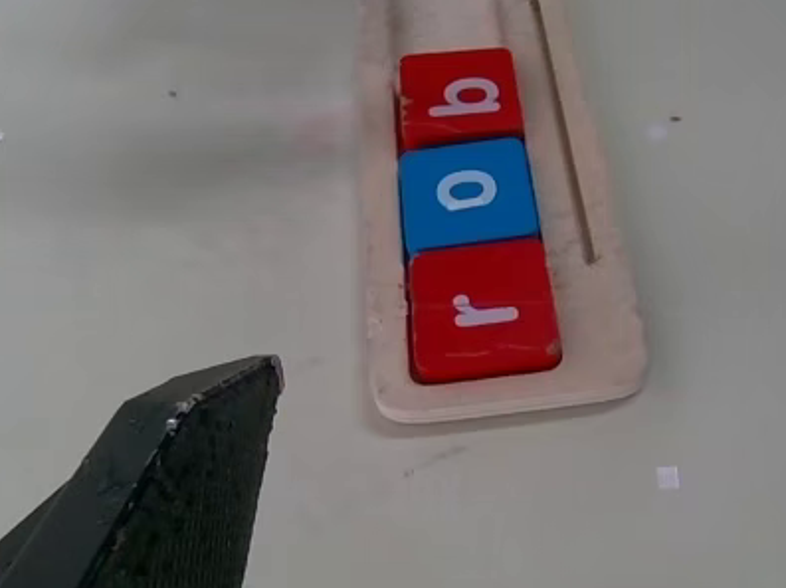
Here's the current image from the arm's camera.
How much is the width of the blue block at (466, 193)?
~31 mm
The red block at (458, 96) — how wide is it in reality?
~29 mm
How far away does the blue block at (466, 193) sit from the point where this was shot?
~183 mm
